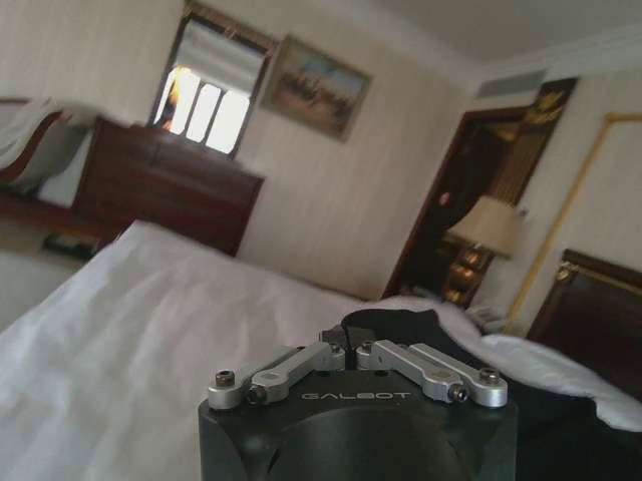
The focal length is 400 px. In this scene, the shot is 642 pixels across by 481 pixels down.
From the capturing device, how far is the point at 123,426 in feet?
1.78

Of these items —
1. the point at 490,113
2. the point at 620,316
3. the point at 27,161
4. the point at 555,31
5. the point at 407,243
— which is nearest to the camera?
the point at 620,316

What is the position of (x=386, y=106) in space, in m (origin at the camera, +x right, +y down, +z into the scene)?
(0.557, -1.207, 3.430)

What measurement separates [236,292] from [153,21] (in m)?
2.61

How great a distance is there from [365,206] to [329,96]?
1.00 metres

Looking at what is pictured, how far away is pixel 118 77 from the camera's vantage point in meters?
2.88

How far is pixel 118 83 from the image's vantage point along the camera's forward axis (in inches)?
113.57

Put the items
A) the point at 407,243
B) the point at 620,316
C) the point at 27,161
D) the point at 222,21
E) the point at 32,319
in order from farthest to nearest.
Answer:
the point at 407,243 > the point at 222,21 > the point at 27,161 > the point at 620,316 > the point at 32,319

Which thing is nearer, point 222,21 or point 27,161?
point 27,161

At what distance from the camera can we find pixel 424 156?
3.64 meters

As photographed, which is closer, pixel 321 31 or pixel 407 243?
pixel 321 31

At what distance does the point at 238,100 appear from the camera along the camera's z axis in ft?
10.16

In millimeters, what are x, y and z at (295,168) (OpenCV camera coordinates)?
(-232, -653, 3375)

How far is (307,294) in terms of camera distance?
1.47m

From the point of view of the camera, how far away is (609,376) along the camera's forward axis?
1778 mm

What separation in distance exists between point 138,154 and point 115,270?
1.88 m

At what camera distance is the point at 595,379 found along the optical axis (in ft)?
5.56

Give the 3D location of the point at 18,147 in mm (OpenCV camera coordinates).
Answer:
(-1743, -560, 2248)

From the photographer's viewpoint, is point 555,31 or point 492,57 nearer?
point 555,31

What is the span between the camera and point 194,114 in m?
3.05

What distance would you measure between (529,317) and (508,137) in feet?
5.05

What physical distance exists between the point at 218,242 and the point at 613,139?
8.365ft

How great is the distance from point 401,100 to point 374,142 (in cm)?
43.1
